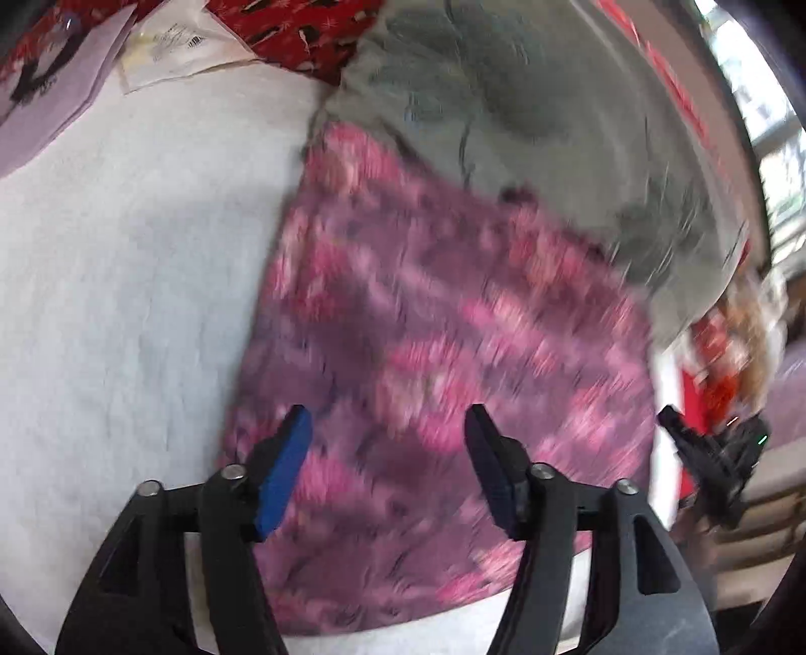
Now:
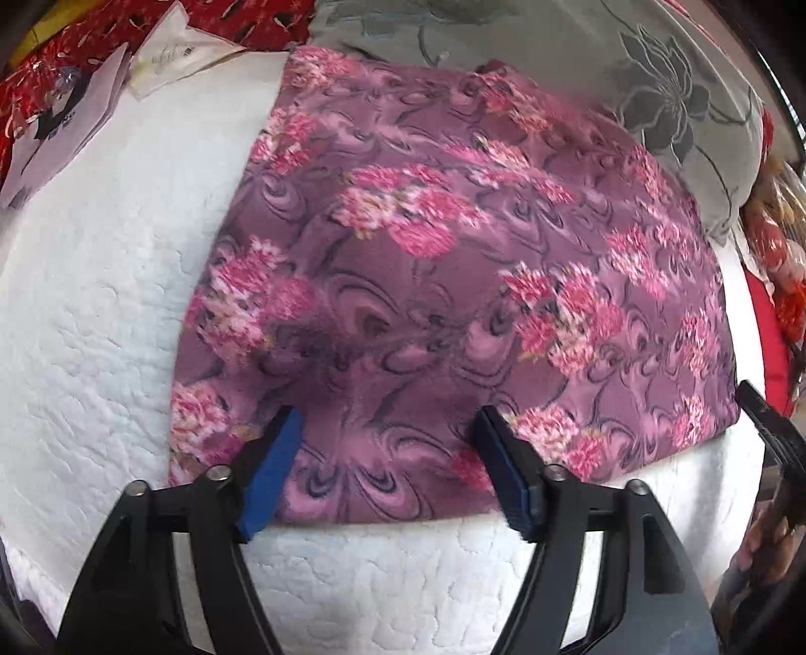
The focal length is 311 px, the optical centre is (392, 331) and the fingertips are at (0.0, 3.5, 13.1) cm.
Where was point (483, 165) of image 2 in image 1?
[490, 330]
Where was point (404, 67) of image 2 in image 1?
[441, 181]
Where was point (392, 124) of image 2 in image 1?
[417, 264]
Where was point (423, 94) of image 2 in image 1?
[453, 227]
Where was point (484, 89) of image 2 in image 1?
[511, 237]
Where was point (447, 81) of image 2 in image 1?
[480, 220]
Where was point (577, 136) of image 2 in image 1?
[574, 295]
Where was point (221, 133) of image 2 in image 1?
[220, 199]
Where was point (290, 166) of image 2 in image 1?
[313, 313]
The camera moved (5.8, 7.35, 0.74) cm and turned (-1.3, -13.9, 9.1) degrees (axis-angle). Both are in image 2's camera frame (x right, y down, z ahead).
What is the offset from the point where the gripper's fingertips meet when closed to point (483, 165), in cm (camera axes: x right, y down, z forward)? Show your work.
Same point in image 1: (490, 330)
Lens distortion: too large to triangulate
Depth by eye: about 16.2 cm
Right of the camera: about 5.4 cm
Down from the camera: about -10.0 cm
From the fingertips = (right, down, depth) - fingertips = (5.4, -10.0, 16.2) - (0.0, 3.5, 13.1) = (5.4, -13.5, 3.1) cm
Between the fingers? no
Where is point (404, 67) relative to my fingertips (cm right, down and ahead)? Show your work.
Same point in image 1: (441, 181)
Lens distortion: significant, but it mostly cancels in the depth
Corrected for the turn = (441, 181) rotated by (1.3, 13.9, -9.1) degrees = (496, 150)
Parallax in x = 496 - 404 = 92 px
Pixels from centre = 496 - 392 = 104 px
Depth = (focal length * move right - pixels from centre * move ahead) / parallax = (311 * 5.8 - 104 * 0.74) / 92 = (1803.8 - 76.96) / 92 = 1726.84 / 92 = 18.8 cm
Right of the camera: about 1.0 cm
Down from the camera: about -21.9 cm
From the fingertips = (right, down, depth) - fingertips = (1.0, -21.9, 18.8) - (0.0, 3.5, 13.1) = (1.0, -25.4, 5.7) cm
Between the fingers? no
